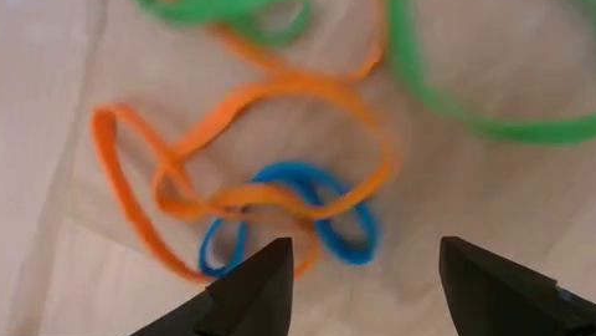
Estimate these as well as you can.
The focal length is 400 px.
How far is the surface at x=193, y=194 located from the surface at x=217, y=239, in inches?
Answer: About 0.7in, straight-line.
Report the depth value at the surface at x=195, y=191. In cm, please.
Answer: Approximately 12.5cm.
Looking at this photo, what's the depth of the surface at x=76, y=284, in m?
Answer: 0.147m.
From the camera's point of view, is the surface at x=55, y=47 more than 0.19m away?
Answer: No
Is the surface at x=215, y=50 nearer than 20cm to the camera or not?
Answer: Yes
